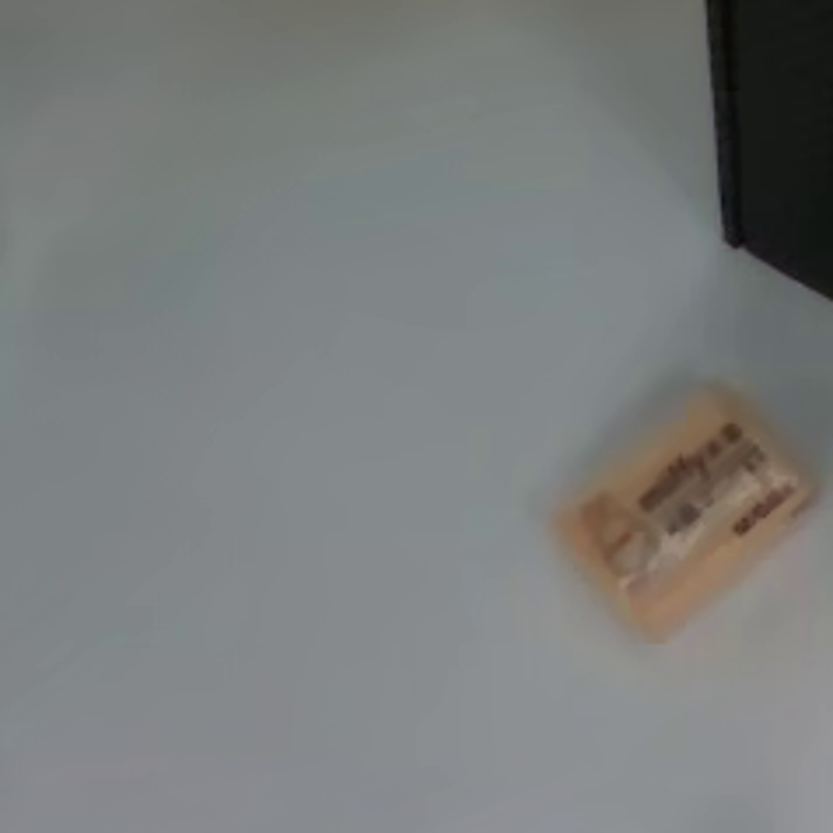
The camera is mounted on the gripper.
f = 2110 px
Determine the physical width of the beige eraser. In centimeters, please.

2.3 cm.

Give me a length estimate for the beige eraser. In centimeters, please.

3.3 cm.

